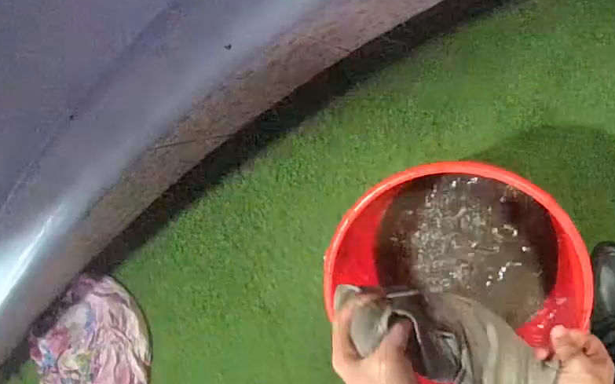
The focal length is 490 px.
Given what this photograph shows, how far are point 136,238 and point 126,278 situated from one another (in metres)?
0.118

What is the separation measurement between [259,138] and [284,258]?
0.851 feet

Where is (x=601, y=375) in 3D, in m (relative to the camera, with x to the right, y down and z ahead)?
(0.291, 0.180, 0.396)

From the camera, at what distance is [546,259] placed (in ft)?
2.206

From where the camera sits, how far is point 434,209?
73.2 centimetres

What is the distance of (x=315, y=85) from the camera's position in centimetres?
92.9

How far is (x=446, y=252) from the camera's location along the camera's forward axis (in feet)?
2.388

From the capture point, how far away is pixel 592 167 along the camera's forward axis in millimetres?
781

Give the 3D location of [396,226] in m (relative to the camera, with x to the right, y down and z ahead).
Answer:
(0.140, 0.054, 0.754)

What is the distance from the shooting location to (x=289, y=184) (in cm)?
100.4

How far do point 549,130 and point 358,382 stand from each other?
626 mm

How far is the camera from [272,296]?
3.467ft

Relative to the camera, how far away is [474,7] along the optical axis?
2.697 ft

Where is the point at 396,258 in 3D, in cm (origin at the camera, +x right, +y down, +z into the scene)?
(14.1, 10.5, 75.3)

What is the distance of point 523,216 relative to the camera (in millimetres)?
681
